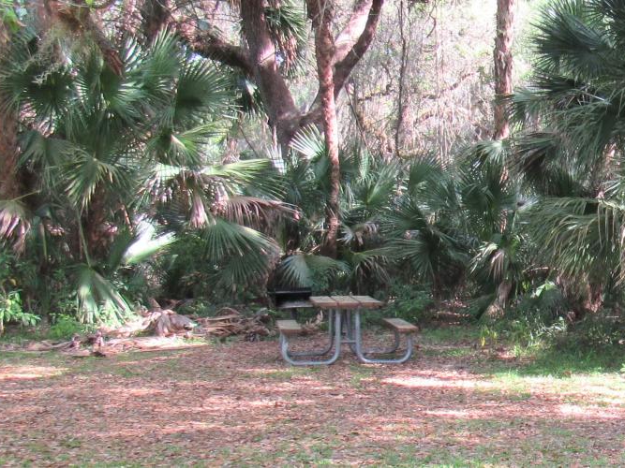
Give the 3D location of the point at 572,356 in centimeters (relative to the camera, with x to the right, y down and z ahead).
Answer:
(283, 133, 833)

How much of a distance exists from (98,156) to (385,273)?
169 inches

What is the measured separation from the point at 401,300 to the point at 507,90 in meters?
3.64

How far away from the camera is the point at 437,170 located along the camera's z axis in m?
11.7

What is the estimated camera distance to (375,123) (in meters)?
20.1

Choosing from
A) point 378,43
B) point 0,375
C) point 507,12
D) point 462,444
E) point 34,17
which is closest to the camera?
point 462,444

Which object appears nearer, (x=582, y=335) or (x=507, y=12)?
(x=582, y=335)

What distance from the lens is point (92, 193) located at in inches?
399

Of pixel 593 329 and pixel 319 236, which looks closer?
pixel 593 329

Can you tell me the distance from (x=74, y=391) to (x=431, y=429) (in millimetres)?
3330

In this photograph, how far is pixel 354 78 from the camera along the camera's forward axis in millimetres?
17903

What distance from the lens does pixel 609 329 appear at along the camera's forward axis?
879 cm

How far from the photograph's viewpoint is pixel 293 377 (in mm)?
7696

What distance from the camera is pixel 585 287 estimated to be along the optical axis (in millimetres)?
8520

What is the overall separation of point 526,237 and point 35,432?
6773 mm

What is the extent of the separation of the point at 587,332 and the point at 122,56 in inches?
268

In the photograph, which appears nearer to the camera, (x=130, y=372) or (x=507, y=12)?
(x=130, y=372)

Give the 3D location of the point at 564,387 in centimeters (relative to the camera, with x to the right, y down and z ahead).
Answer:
(231, 141, 701)

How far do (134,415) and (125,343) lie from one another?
3254mm

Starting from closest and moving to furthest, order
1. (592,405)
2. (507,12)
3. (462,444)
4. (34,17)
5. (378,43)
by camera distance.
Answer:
(462,444), (592,405), (34,17), (507,12), (378,43)

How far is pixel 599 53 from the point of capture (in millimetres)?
8449

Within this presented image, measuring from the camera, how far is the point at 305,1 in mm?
10461

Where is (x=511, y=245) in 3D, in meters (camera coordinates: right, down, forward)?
(2.63, 0.15, 10.12)
